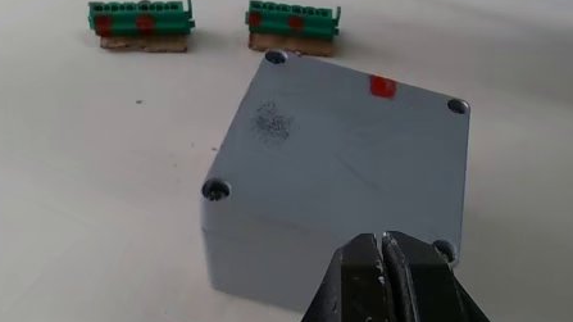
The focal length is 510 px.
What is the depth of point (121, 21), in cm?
24.3
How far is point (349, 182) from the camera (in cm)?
15.1
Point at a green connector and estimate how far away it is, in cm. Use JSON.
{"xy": [144, 18], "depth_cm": 24.6}
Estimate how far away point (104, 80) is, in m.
0.238
